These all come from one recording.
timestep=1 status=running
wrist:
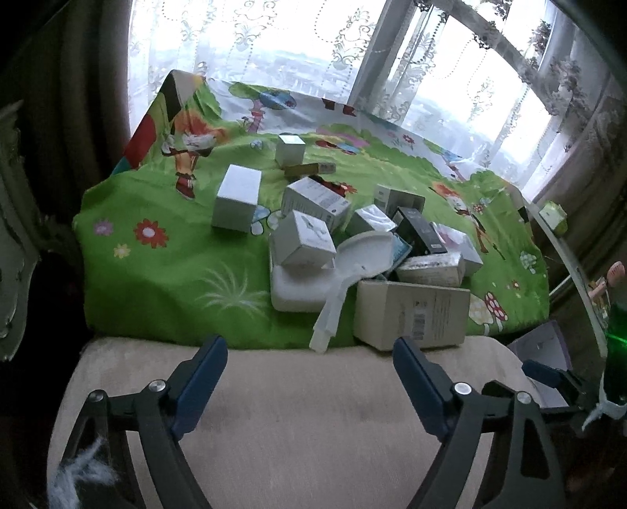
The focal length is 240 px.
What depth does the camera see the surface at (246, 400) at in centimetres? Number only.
11.8
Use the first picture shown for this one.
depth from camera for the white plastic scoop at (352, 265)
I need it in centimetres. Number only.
22.6
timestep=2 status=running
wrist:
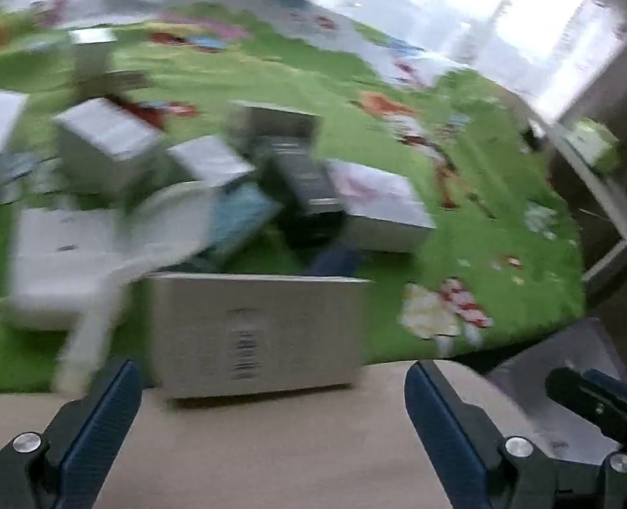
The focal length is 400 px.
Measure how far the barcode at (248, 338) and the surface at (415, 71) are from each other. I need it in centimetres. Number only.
67.2
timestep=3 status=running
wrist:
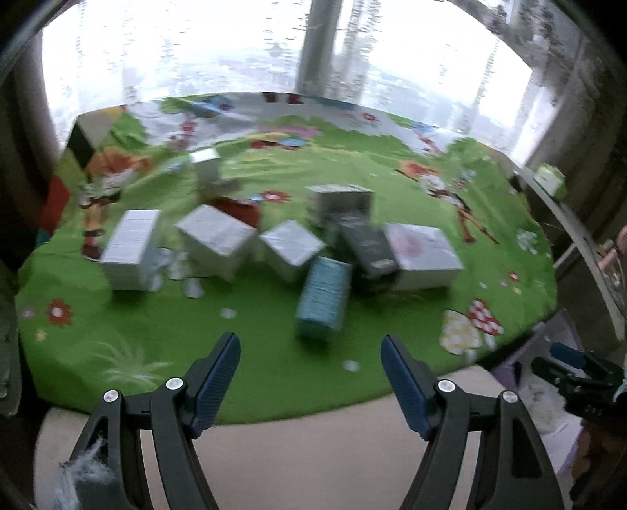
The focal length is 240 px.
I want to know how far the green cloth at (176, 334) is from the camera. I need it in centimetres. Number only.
17.5
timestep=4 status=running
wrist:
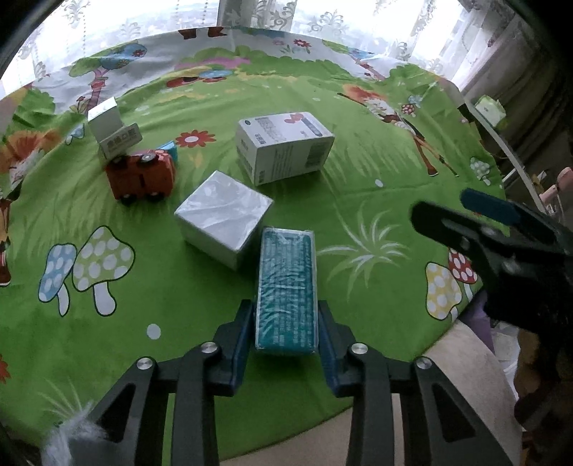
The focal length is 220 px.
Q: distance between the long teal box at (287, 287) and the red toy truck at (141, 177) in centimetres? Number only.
12.5
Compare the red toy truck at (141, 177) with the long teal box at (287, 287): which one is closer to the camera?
long teal box
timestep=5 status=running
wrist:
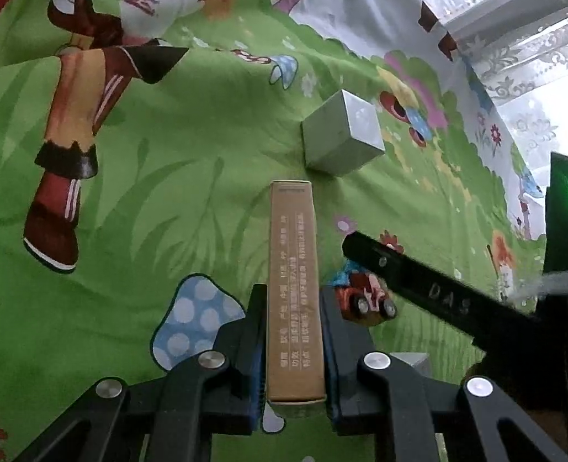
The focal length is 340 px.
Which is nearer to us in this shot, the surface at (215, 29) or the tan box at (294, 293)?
tan box at (294, 293)
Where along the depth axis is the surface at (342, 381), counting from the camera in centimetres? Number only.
7.6
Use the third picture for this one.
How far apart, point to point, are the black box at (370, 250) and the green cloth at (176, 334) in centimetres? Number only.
18.3
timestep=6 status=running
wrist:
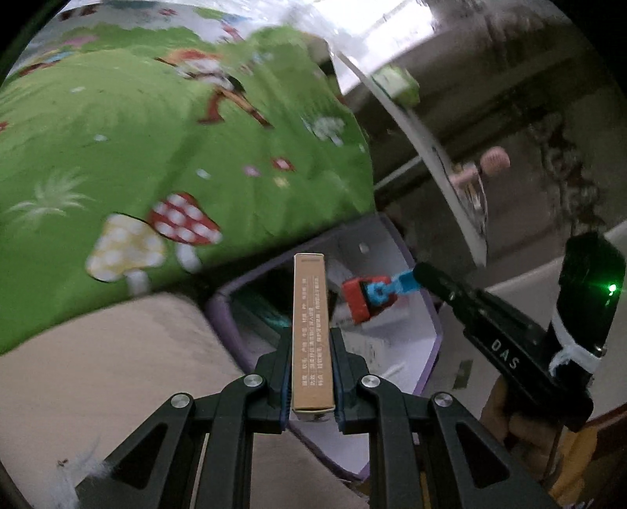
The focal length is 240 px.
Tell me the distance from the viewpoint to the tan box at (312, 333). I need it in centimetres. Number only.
9.5
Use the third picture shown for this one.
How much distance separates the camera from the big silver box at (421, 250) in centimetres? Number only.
23.2
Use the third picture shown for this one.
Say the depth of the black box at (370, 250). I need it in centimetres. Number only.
21.2
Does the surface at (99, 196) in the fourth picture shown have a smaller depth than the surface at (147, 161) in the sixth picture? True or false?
True
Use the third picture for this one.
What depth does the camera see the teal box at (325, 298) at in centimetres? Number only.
18.9
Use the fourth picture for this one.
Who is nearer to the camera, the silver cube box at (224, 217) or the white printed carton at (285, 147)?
silver cube box
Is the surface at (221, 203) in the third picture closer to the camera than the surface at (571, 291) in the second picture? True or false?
True
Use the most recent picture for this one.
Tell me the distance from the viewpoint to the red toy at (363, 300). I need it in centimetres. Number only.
17.9
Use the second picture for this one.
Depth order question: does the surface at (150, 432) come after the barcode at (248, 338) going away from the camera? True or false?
False
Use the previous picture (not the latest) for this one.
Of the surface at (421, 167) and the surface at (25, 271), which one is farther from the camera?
surface at (421, 167)
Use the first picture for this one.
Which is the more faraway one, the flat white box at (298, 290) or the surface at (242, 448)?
flat white box at (298, 290)
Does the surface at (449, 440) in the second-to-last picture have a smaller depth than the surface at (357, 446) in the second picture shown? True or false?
True
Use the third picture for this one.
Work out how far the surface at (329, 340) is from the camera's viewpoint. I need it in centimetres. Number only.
19.6
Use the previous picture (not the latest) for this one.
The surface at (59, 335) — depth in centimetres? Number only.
10.1
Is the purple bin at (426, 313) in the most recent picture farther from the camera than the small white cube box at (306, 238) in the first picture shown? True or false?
True
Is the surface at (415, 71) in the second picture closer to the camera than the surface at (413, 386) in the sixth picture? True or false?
False
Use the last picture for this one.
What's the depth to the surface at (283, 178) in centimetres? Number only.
26.1
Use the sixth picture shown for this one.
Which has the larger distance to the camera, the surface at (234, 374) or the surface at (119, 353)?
surface at (234, 374)
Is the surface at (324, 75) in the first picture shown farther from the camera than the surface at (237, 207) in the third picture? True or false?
True
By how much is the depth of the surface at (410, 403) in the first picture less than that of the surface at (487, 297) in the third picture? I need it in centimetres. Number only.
12.8
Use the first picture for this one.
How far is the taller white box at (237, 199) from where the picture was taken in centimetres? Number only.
21.6
